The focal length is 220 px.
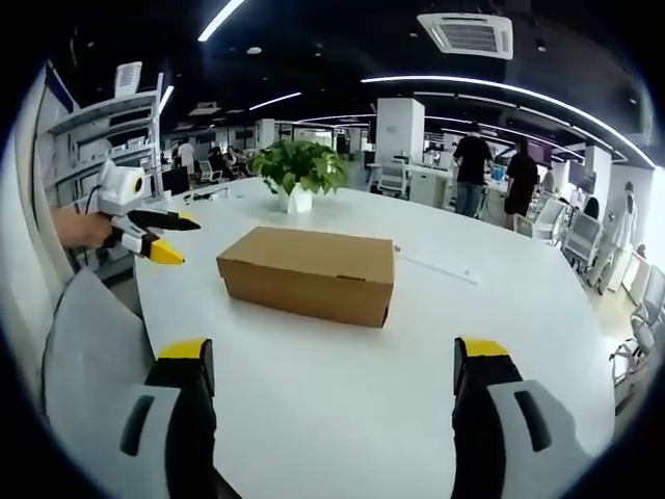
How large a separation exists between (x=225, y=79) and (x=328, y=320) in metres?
5.230

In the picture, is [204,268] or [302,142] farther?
[302,142]

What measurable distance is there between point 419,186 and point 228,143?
5.686 metres

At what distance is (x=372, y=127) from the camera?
17.822ft

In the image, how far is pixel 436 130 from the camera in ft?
17.745

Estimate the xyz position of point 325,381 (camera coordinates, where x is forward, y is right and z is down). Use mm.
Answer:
(243, -9, 174)

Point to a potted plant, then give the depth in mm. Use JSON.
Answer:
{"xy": [296, 172], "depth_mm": 754}

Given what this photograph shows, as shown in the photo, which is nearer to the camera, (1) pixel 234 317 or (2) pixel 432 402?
(2) pixel 432 402

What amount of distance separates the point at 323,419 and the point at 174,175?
3.044 meters

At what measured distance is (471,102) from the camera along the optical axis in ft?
12.002

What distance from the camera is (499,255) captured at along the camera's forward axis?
1.838 ft

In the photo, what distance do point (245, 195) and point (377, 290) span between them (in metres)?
1.113

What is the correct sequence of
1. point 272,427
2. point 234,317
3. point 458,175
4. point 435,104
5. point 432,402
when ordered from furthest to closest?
point 435,104, point 458,175, point 234,317, point 432,402, point 272,427

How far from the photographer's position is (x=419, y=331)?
0.320 meters

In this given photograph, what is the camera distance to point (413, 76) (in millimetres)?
2985

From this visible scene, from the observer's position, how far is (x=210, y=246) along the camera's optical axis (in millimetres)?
584

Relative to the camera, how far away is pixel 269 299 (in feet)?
1.186

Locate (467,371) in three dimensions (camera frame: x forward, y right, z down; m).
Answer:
(0.070, 0.058, 0.055)
